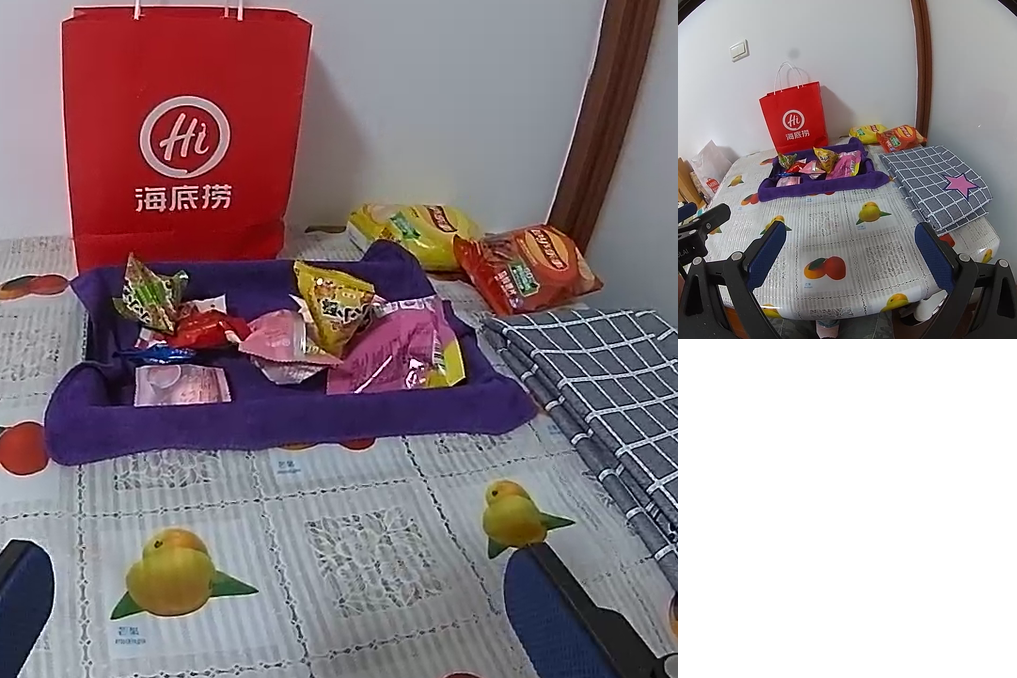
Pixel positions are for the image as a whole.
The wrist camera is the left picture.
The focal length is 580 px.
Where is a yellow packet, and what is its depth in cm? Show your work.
Pixel: (412, 222)
Endpoints: (348, 220), (455, 242)
Apparent size = sqrt((455 - 348)^2 + (242 - 220)^2) = 109 px
True size ≈ 13.1 cm
Distance = focal length * true size / apparent size = 580 * 13.1 / 109 = 69.7 cm
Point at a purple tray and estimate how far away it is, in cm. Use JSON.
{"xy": [290, 415], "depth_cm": 41.6}
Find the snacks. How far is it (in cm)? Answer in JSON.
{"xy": [280, 327], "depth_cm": 44.7}
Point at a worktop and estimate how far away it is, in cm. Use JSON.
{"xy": [214, 533], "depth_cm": 36.3}
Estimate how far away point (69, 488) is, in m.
0.374
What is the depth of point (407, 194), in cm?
74.5
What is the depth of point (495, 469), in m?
0.429
